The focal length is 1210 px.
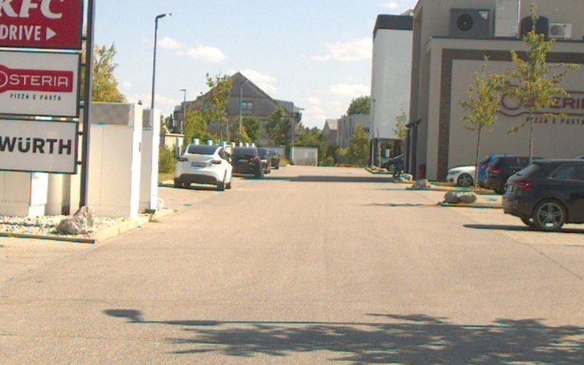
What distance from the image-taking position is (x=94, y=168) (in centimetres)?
2421

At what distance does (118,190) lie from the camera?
954 inches

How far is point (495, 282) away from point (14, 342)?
7.20m

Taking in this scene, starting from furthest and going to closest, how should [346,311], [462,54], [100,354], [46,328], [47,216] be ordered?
[462,54] → [47,216] → [346,311] → [46,328] → [100,354]

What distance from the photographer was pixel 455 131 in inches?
2423

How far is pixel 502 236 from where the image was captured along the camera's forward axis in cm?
2180

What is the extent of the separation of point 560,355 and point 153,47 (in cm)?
3587

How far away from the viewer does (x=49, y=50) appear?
69.0 feet

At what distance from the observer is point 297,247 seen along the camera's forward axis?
19111mm

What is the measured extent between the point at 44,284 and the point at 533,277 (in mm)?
6252

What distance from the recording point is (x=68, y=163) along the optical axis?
832 inches

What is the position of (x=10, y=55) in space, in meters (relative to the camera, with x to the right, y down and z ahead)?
(-5.01, -2.16, 21.12)

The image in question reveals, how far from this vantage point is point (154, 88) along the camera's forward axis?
44.6 metres

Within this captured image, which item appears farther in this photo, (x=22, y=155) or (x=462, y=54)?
(x=462, y=54)

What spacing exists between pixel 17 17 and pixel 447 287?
10.2 metres

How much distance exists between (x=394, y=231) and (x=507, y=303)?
10.2 meters

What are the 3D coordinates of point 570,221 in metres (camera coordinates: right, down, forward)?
(6.08, 0.82, 27.57)

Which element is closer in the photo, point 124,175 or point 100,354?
point 100,354

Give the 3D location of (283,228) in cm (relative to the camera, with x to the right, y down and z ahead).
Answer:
(-19, 85, 2337)

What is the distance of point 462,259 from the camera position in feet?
58.7

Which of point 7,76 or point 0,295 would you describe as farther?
point 7,76

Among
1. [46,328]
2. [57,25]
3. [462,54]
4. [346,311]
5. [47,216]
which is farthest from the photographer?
[462,54]

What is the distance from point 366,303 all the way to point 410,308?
52 centimetres
